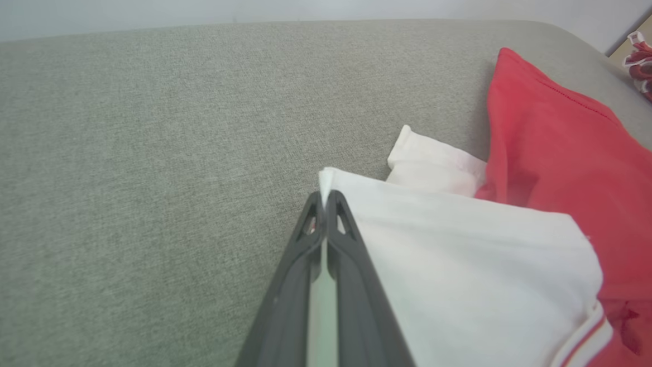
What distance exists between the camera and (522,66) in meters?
0.273

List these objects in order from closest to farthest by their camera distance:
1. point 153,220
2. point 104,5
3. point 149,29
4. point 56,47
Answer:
point 153,220 → point 56,47 → point 149,29 → point 104,5

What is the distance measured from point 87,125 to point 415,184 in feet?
0.635

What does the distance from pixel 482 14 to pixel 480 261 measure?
2.253ft

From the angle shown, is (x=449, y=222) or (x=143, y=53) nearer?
(x=449, y=222)

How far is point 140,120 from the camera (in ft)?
0.521

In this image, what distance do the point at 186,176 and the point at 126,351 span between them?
0.082 metres

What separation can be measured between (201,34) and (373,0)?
357 millimetres

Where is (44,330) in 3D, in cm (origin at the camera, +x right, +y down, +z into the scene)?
(-10.8, 5.7, 9.3)

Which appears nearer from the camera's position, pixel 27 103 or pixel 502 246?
pixel 502 246

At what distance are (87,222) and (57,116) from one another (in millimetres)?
81

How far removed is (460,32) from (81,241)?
0.438 m

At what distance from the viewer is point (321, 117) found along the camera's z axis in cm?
19.0

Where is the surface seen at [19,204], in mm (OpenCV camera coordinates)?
(-145, 10, 117)

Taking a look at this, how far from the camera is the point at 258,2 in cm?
39.9

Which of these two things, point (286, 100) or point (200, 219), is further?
point (286, 100)

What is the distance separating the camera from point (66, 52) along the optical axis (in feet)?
0.629

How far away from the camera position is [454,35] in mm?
346

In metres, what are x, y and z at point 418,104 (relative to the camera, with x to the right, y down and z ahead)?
(0.075, -0.065, 0.224)

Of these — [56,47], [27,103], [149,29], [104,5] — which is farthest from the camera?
[104,5]

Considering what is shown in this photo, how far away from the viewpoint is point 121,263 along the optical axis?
11.2 cm

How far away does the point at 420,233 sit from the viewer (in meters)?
0.129

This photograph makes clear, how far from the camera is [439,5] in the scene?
54.0 cm
